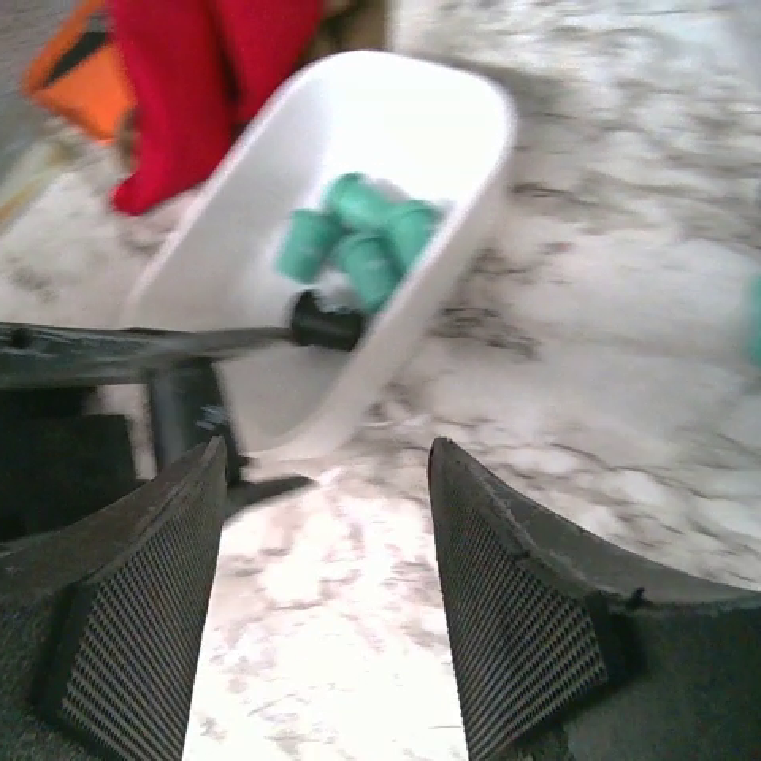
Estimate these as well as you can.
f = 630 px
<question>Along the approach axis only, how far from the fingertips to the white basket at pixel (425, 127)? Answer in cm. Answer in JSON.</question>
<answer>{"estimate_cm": 30}</answer>
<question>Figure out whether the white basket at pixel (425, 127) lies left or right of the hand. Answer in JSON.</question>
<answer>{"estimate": "right"}</answer>
